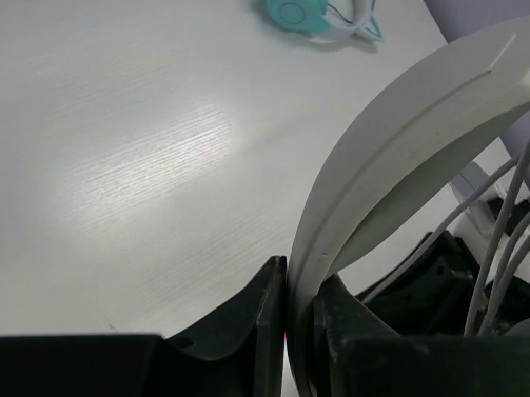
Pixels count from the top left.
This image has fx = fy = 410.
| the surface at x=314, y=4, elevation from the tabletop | 62 mm |
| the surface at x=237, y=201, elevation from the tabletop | 0 mm |
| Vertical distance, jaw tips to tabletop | 316 mm |
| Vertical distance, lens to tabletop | 451 mm |
